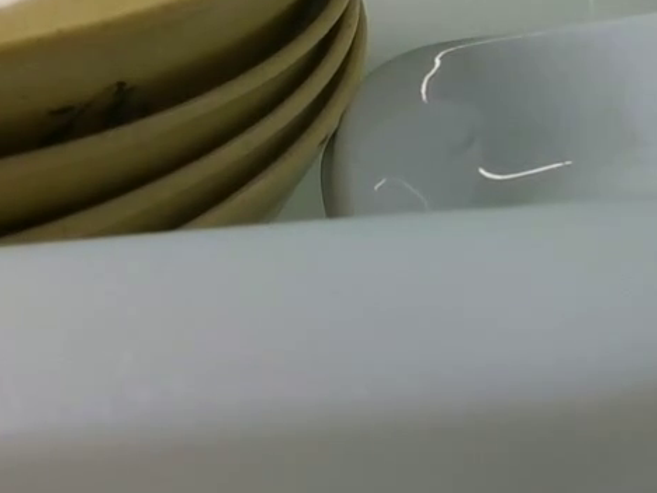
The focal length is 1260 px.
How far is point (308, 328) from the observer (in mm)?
126

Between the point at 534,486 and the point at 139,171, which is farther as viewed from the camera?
the point at 139,171

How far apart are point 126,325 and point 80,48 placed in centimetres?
9.3

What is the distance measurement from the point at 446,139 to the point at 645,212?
15.7cm

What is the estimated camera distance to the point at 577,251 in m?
0.133

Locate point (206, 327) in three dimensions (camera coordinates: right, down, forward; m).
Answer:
(-0.012, 0.008, 0.128)

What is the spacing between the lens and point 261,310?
12.9cm

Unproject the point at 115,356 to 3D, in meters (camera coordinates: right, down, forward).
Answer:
(-0.020, 0.010, 0.125)

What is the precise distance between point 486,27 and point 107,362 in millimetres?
369

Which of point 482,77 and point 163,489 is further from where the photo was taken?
point 482,77

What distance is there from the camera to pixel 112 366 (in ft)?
0.408

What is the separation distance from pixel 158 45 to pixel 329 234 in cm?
9.5

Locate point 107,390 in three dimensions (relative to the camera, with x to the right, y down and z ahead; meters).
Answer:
(-0.020, 0.013, 0.122)

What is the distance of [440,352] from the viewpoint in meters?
0.123

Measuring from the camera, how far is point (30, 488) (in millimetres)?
122

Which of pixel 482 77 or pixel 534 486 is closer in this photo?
pixel 534 486

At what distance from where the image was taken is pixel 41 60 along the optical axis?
0.678 feet

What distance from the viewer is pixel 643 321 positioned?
12.4cm

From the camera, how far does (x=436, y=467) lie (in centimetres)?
12.3

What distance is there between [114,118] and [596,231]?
0.372ft
